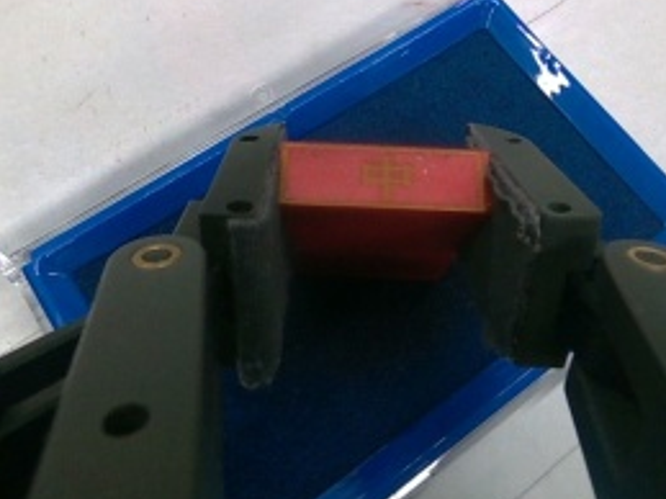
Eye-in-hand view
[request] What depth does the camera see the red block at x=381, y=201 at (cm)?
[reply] I'd estimate 10 centimeters.
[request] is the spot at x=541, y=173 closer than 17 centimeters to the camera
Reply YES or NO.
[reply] YES.
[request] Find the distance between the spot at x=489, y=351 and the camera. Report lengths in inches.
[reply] Depth: 5 inches.
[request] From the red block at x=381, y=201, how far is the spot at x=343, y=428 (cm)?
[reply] Approximately 5 centimeters.
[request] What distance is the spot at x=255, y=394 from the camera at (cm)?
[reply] The depth is 11 centimeters.
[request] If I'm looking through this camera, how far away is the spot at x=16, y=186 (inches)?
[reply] I'd say 6 inches.
